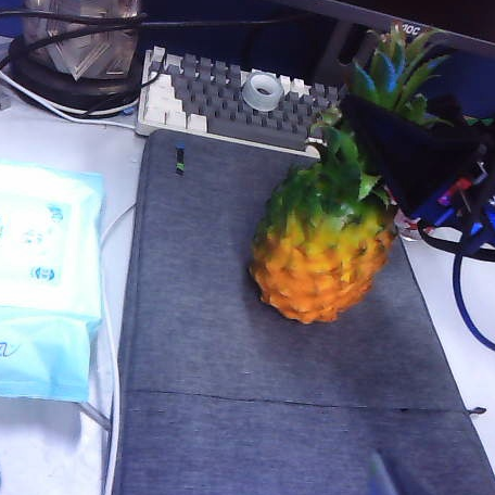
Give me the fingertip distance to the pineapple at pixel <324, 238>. 266 mm
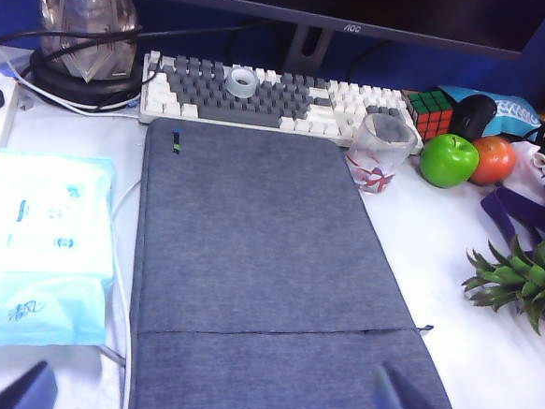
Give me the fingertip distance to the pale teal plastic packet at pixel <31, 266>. 290 mm
